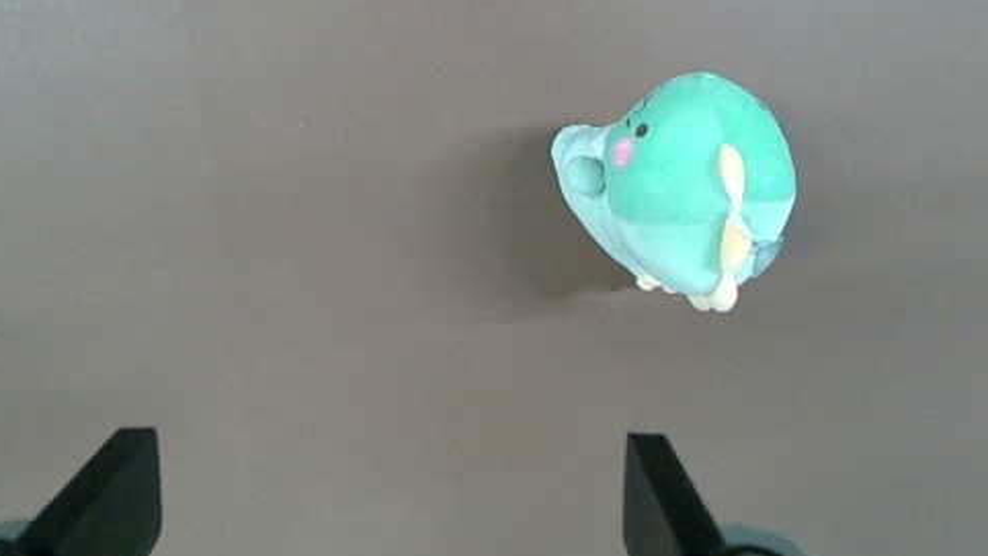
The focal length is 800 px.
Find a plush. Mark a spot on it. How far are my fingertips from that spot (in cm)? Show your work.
Where the fingertips would meet: at (399, 452), depth: about 16.4 cm
Plush: at (681, 189), depth: about 41.7 cm
Ahead = object depth - fingertip depth = 41.7 - 16.4 = 25.3 cm
Right of the fingertips: about 13.2 cm
Down from the fingertips: about -4.6 cm
Straight-line distance = sqrt(ahead^2 + right^2 + down^2) = sqrt(25.3^2 + 13.2^2 + (-4.6)^2) = 28.9 cm
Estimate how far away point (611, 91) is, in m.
0.586
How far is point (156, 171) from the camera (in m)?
0.576
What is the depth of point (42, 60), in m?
0.563
